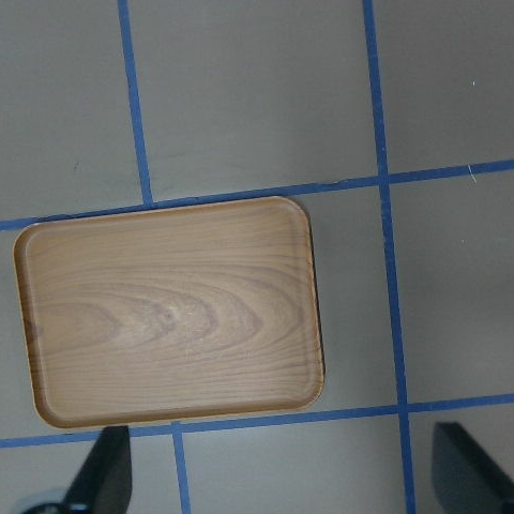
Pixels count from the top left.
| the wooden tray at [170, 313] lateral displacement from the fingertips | 8.8 cm to the left |
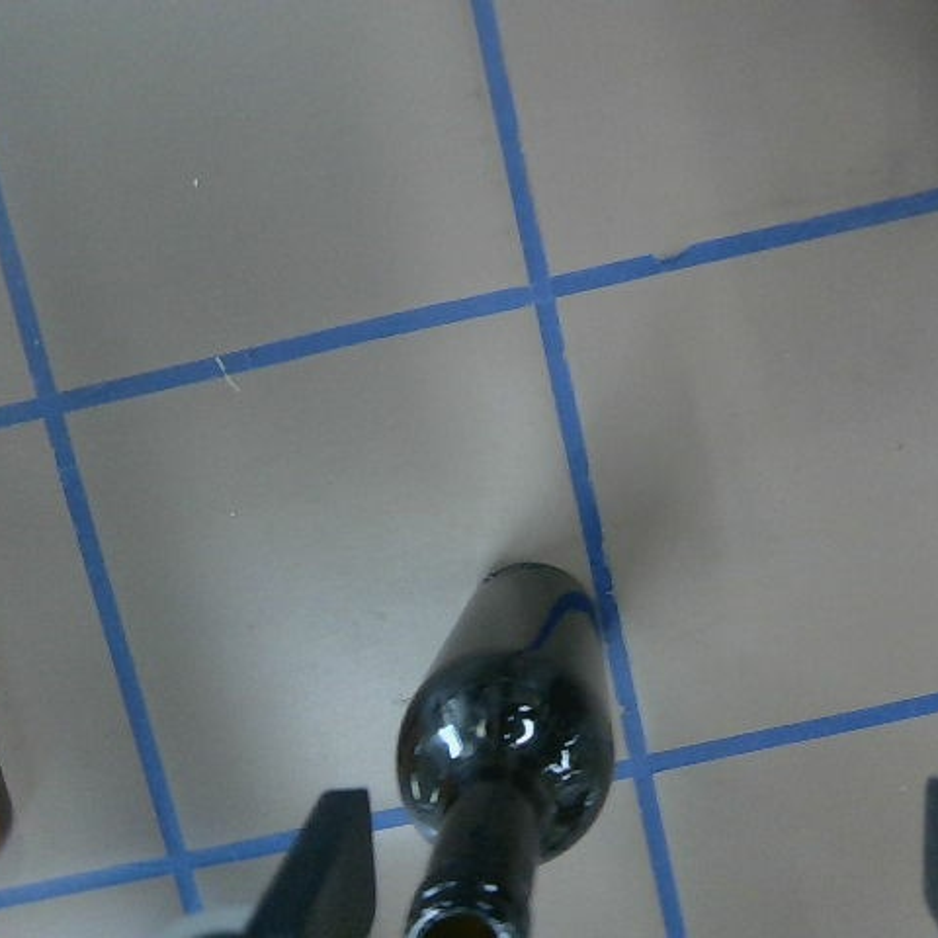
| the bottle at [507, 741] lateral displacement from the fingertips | 3.3 cm to the left |
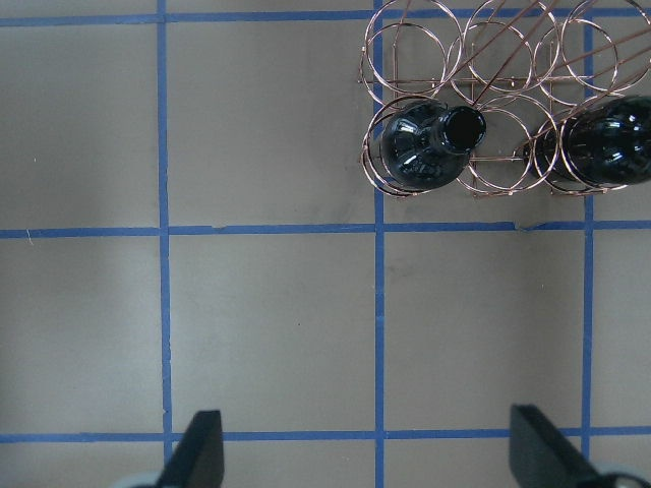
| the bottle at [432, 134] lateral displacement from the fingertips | 5.5 cm to the right |
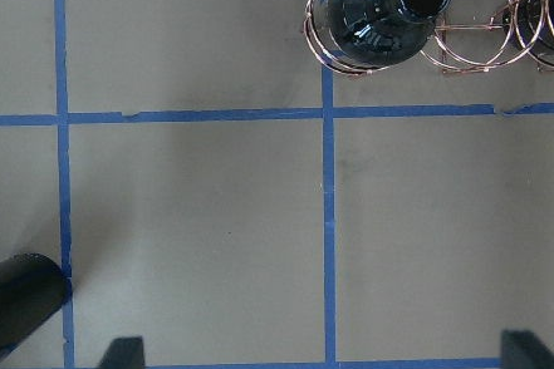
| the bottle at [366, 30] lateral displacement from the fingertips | 4.4 cm to the right |
